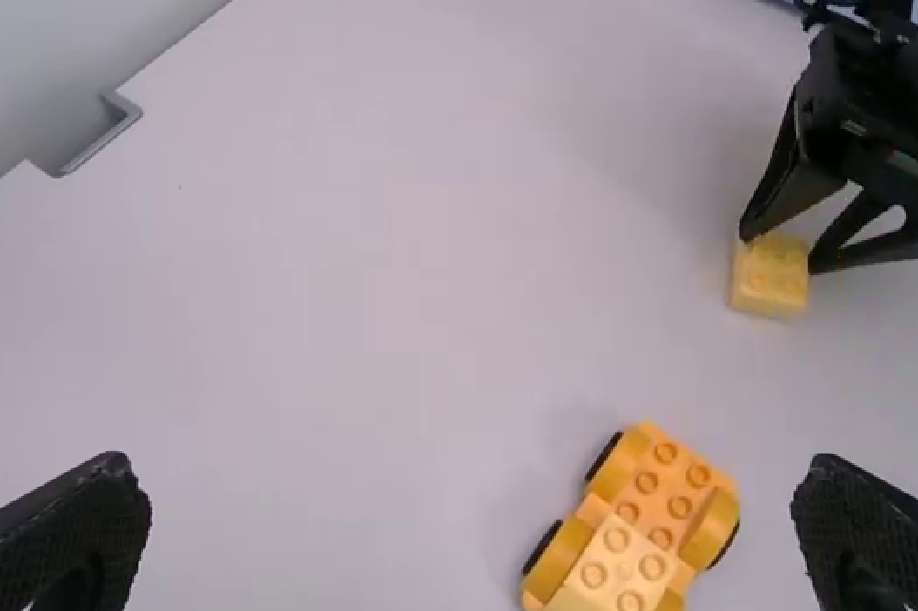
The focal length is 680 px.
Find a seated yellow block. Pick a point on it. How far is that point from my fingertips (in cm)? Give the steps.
Where the fingertips would meet: pixel (466, 493), depth ≈ 9.5 cm
Seated yellow block: pixel (770, 265), depth ≈ 34.4 cm
Ahead = object depth - fingertip depth = 34.4 - 9.5 = 24.9 cm
Right of the fingertips ≈ 15.6 cm
Down from the fingertips ≈ -2.5 cm
Distance = √(ahead² + right² + down²) = √(24.9² + 15.6² + (-2.5)²) = 29.5 cm
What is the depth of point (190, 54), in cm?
44.5
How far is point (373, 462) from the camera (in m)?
0.312
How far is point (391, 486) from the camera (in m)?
0.306
